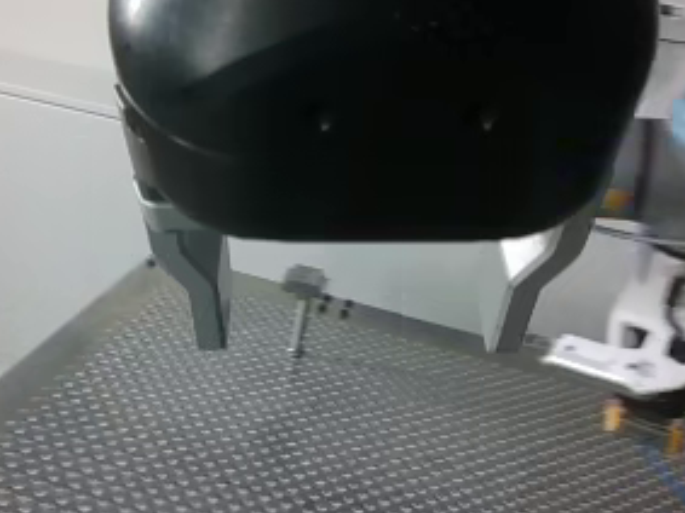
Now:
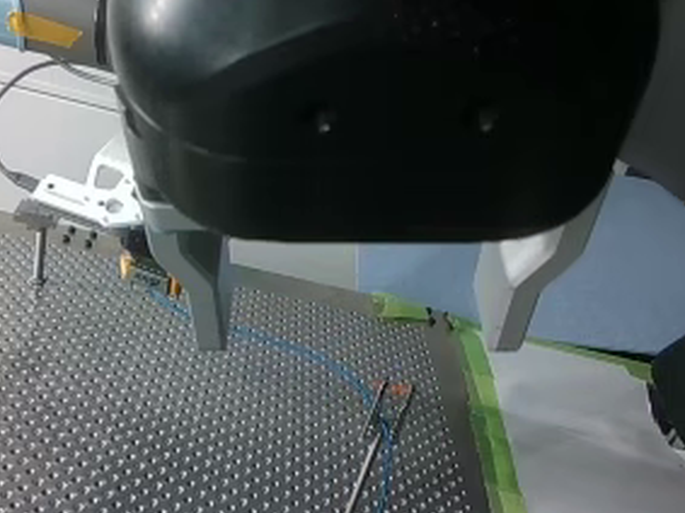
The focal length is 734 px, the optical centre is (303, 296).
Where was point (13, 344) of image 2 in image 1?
[266, 419]
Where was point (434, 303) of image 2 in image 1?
out of view
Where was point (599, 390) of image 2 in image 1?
out of view
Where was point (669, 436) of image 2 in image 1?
out of view
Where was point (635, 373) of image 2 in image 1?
out of view
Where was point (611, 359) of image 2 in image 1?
out of view
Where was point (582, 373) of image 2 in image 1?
out of view
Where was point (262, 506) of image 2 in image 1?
out of view
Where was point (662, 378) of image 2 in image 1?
out of view
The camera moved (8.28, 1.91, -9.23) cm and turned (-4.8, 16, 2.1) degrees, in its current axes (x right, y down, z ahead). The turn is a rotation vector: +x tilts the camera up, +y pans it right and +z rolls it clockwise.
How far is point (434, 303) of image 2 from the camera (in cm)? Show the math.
Same point in image 1: out of view, so can't triangulate
Depth ≈ 116.0 cm
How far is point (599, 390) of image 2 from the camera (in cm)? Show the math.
Same point in image 1: out of view, so can't triangulate
Depth ≈ 104.0 cm
